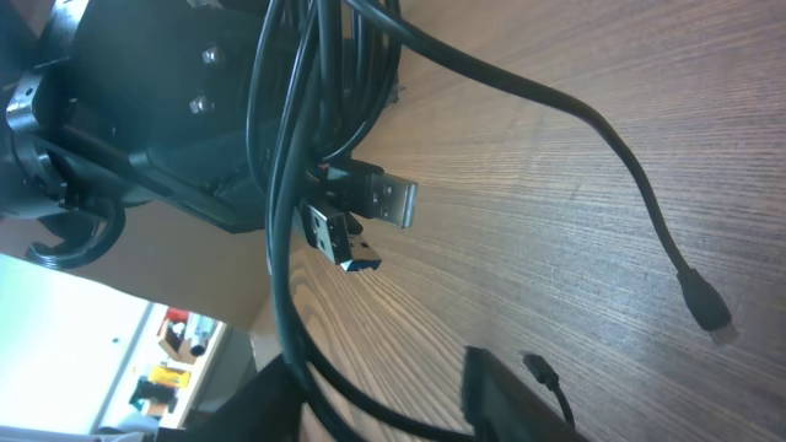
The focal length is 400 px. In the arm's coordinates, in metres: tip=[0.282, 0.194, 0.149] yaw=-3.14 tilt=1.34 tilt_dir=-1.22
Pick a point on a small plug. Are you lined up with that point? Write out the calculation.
Small plug: at (705, 301)
Where the gripper would land if lowered straight down: below the picture
Error right in the picture ≈ 0.030 m
Error up in the picture ≈ 0.059 m
Picture right, in the arm's axes = (cos(yaw), sin(yaw)) = (cos(-3.14), sin(-3.14)) = (-1.000, -0.002)
Picture up, in the arm's axes = (-sin(yaw), cos(yaw)) = (0.002, -1.000)
Move = error right · picture right + error up · picture up = 0.030 · (-1.000, -0.002) + 0.059 · (0.002, -1.000) = (-0.030, -0.059) m
New position = tip + move = (0.282, 0.194) + (-0.030, -0.059) = (0.252, 0.135) m
Length of the move = √((-0.030)² + (-0.059)²) = 0.066 m
Lined up (within 0.02 m)? 0.066 ≥ 0.02, so no
